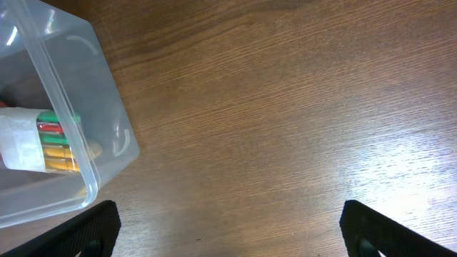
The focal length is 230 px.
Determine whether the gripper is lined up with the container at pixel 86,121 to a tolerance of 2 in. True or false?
False.
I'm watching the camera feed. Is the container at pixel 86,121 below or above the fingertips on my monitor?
Above.
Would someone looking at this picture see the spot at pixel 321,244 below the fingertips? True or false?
True.
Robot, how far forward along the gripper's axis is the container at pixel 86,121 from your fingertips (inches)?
4.3
